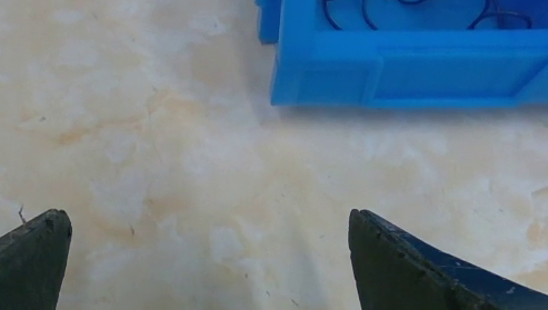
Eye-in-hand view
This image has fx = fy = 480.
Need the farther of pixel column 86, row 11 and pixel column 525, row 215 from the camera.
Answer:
pixel column 86, row 11
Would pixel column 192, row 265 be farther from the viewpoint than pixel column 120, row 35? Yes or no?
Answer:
no
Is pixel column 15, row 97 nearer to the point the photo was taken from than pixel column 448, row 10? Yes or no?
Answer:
yes
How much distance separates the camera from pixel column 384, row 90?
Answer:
about 219 millimetres
